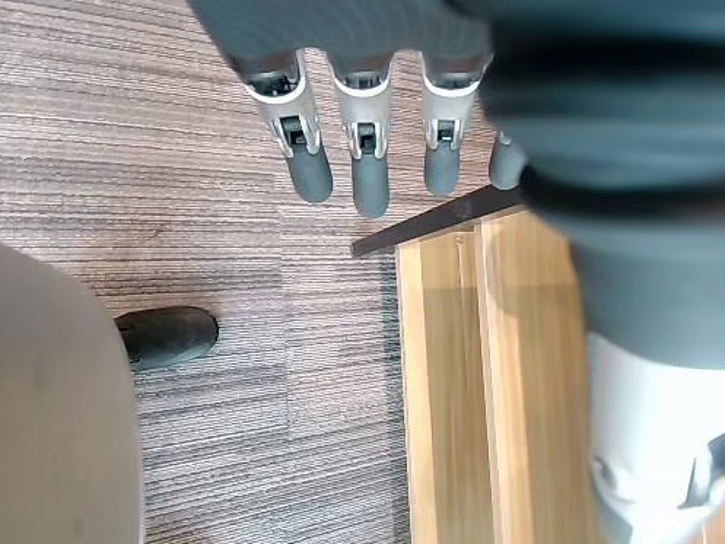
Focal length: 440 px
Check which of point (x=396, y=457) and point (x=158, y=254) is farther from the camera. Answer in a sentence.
When point (x=396, y=457) and point (x=158, y=254) are compared by camera distance, the farther is point (x=396, y=457).

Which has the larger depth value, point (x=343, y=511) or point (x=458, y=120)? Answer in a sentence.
Comparing point (x=458, y=120) and point (x=343, y=511), the more distant object is point (x=343, y=511).

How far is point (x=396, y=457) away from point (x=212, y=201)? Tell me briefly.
Going straight from point (x=396, y=457) to point (x=212, y=201) covers 41.7 centimeters.

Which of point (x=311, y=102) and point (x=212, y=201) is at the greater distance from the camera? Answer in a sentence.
In terms of distance to the camera, between point (x=311, y=102) and point (x=212, y=201) the larger belongs to point (x=212, y=201).

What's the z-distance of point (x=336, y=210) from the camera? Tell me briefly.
Point (x=336, y=210) is at a depth of 59.7 centimeters.

